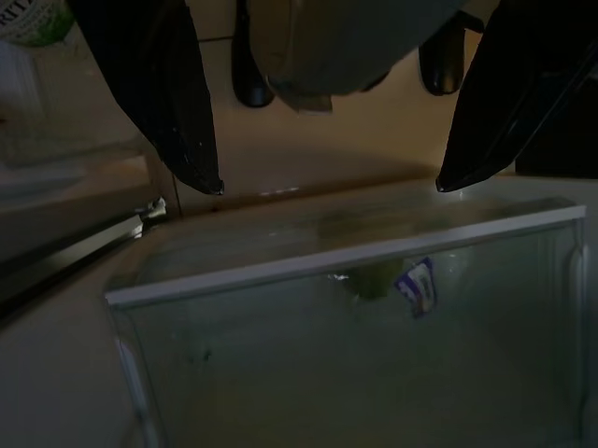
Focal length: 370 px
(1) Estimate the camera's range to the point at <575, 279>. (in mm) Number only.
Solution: 364
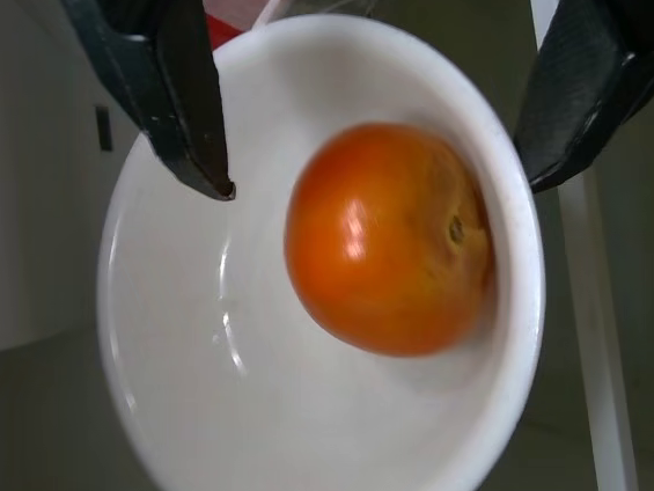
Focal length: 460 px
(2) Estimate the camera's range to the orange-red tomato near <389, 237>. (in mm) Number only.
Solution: 98
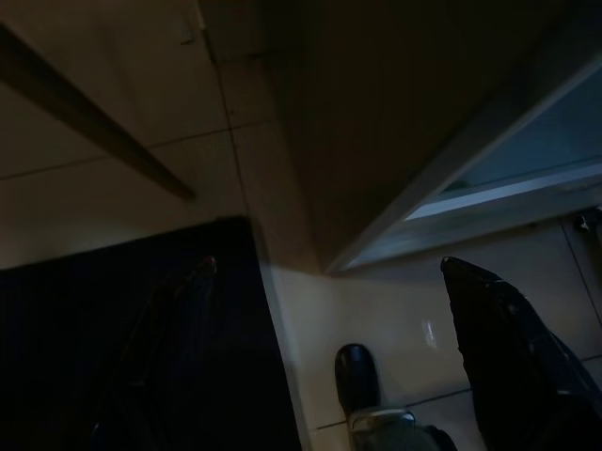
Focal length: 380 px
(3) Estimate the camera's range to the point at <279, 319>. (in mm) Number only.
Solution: 627
